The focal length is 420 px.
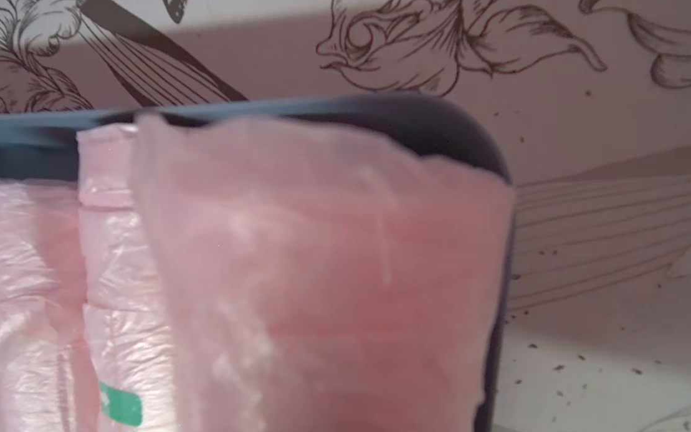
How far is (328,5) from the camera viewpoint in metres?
0.149

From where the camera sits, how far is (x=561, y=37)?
127mm

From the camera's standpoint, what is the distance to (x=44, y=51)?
193mm

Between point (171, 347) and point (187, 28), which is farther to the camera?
point (187, 28)

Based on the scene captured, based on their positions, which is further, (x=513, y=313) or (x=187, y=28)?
(x=187, y=28)

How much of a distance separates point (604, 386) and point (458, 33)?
0.352 ft

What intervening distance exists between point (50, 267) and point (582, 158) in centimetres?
16.4

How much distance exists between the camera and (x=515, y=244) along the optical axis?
5.12 inches

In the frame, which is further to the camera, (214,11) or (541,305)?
(214,11)

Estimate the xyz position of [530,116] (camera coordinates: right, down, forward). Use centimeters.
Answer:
(5.3, -2.6, 12.9)

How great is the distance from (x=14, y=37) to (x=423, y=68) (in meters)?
0.191

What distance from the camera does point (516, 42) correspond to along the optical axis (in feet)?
0.429

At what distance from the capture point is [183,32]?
0.551 ft

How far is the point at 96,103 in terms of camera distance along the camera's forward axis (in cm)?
18.3

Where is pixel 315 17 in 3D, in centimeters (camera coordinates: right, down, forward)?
(-1.1, -6.1, 15.1)

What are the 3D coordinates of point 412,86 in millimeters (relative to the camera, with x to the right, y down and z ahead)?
(21, -37, 140)

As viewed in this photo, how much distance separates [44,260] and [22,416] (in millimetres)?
50

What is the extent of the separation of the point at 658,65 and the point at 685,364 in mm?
76

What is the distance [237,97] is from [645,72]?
0.415 ft

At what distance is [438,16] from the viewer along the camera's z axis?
138 millimetres

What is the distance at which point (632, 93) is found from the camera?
0.122 m
